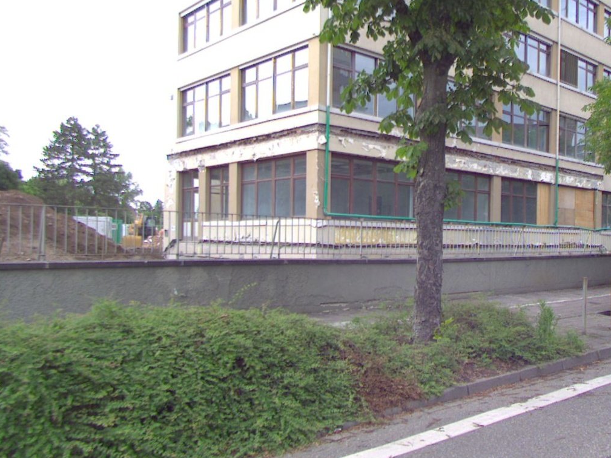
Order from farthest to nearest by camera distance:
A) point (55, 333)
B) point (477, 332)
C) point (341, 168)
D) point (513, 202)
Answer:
point (513, 202) > point (341, 168) > point (477, 332) > point (55, 333)

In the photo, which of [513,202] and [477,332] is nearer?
[477,332]

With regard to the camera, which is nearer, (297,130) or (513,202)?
(297,130)

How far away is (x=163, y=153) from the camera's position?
3322 cm

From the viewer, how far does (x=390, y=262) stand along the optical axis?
12.4 meters

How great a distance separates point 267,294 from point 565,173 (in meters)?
29.4

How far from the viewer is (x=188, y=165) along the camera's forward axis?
3108 cm

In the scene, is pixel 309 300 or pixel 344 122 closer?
pixel 309 300

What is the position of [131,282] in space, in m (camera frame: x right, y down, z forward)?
(-2.54, 0.76, 9.08)

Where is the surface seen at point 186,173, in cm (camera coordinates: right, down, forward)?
(-643, -289, 3366)

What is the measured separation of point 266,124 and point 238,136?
219 cm

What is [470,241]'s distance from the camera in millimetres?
28736

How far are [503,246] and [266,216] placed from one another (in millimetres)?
12349

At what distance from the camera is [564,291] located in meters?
16.0

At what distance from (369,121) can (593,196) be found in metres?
20.4

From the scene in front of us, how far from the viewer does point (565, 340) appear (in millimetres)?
8071

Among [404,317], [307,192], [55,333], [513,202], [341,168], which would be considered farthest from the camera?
[513,202]

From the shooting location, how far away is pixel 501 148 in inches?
1195

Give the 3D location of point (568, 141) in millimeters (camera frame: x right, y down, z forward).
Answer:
(17784, -5689, 39311)

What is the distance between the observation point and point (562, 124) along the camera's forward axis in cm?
3469

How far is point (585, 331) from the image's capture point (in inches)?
365

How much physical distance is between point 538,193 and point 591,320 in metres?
23.9

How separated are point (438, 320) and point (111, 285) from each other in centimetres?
467
